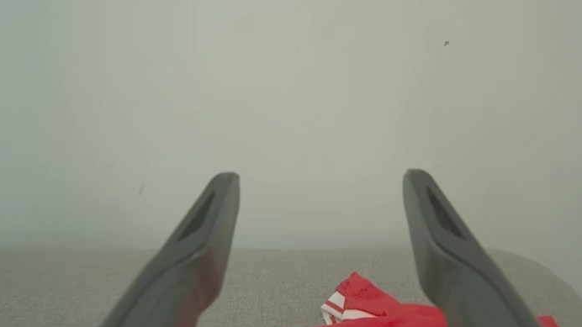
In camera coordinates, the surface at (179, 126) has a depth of 534 mm.
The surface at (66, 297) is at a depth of 353 mm.
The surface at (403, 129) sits 519 mm from the camera.
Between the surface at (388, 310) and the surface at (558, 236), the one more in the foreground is the surface at (388, 310).
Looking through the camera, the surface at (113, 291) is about 361 mm away.
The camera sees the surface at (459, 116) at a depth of 510 mm.
